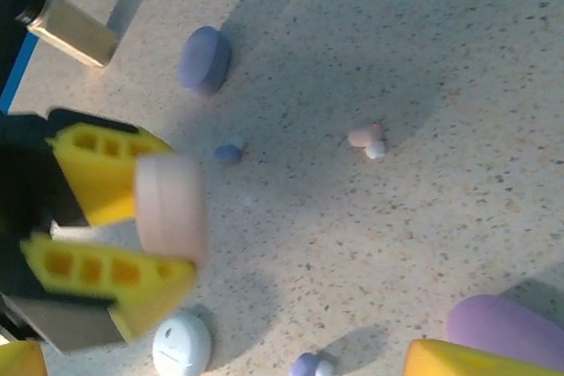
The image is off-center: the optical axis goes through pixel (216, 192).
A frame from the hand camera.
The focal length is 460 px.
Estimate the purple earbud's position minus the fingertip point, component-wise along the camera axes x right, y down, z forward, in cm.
(5.5, 7.1, 18.4)
